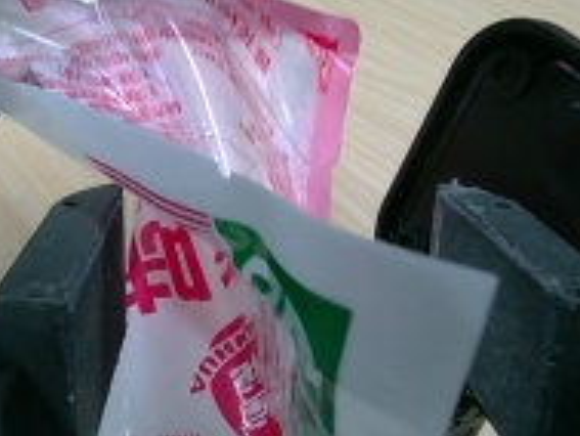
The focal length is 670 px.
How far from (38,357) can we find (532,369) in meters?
0.054

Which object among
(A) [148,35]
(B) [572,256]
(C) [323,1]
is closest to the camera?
(B) [572,256]

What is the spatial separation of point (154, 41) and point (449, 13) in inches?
13.85

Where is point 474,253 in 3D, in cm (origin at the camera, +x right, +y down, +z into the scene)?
(2.4, 0.5, 9.1)

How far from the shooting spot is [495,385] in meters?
0.086

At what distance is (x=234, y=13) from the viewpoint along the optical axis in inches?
7.24

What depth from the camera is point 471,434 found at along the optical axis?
0.551ft

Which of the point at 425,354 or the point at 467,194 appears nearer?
the point at 425,354

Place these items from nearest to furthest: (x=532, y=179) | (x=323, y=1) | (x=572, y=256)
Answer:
(x=572, y=256) < (x=532, y=179) < (x=323, y=1)

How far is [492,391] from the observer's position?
0.088 m

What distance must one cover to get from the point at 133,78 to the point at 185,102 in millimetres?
15

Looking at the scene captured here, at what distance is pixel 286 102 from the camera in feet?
0.608

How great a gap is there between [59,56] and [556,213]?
4.68 inches

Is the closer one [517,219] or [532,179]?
[517,219]

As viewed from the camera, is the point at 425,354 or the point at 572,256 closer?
the point at 425,354

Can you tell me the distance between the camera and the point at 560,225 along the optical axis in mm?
130

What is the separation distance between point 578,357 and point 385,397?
0.024 meters

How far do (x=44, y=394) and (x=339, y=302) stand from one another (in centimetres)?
3.3

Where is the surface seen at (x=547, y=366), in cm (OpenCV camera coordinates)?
(2.7, 1.6, 7.5)

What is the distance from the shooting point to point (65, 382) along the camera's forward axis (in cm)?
6.9

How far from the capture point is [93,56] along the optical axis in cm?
16.3

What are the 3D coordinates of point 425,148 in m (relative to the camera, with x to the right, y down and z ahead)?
(0.030, -0.016, 0.153)

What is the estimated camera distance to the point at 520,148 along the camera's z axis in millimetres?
135
